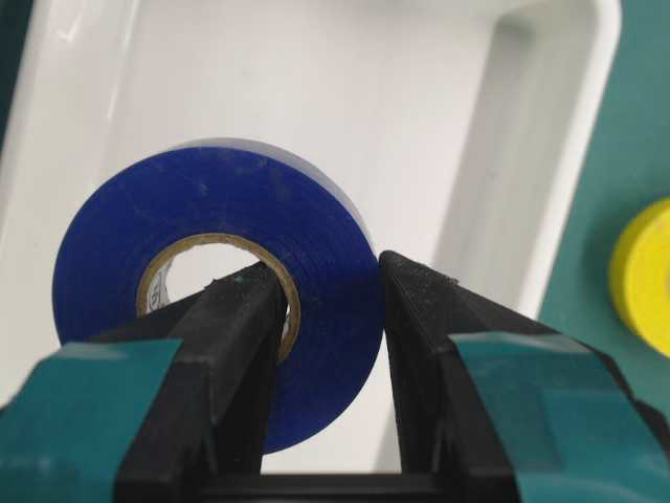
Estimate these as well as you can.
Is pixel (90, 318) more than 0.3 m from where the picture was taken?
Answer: no
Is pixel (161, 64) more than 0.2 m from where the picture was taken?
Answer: yes
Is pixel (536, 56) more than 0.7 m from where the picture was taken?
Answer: no
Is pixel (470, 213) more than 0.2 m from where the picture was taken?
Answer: yes
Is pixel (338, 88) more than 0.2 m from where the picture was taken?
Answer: yes
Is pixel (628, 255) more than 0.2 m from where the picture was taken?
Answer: yes
